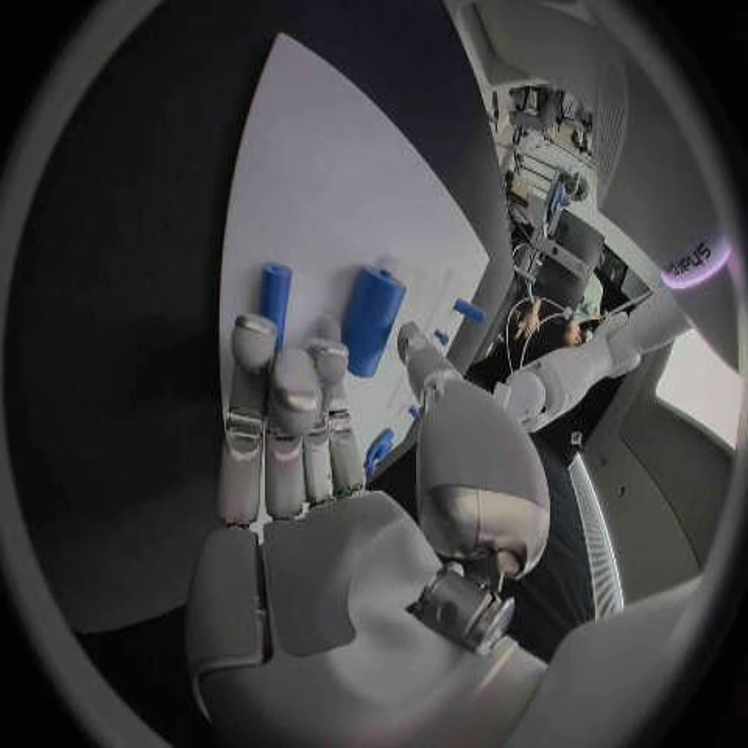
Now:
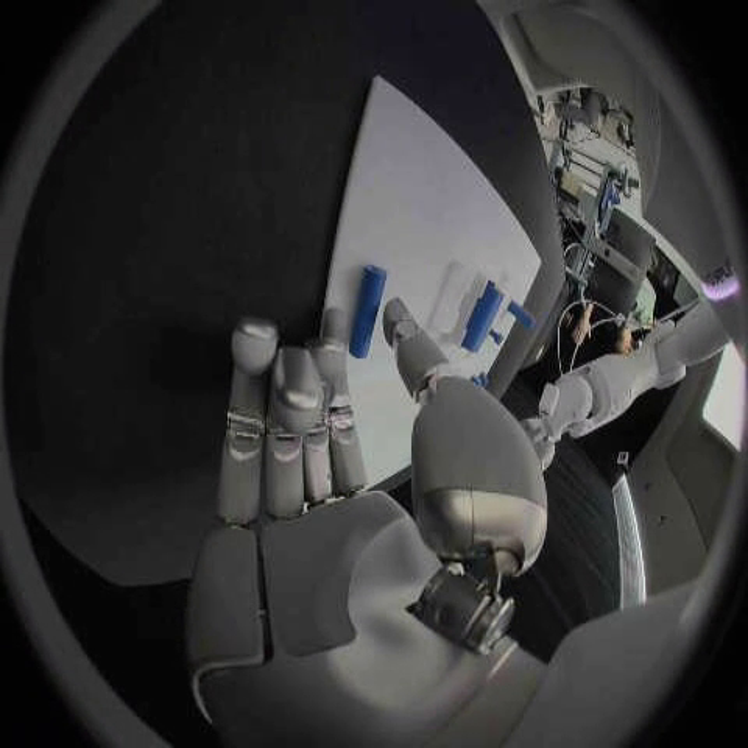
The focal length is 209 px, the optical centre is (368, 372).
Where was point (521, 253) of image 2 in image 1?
[469, 252]
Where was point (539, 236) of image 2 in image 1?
[489, 234]
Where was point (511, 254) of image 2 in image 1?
[459, 252]
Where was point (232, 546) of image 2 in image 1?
on the gripper
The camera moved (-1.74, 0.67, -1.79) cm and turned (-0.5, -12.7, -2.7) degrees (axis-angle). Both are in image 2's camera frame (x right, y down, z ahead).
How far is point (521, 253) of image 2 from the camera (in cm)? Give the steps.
Match in image 1: (469, 252)
Lens distortion: too large to triangulate
Depth ≈ 21.8 cm
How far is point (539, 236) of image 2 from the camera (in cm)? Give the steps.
Match in image 1: (489, 234)
Lens distortion: too large to triangulate
Depth ≈ 23.1 cm
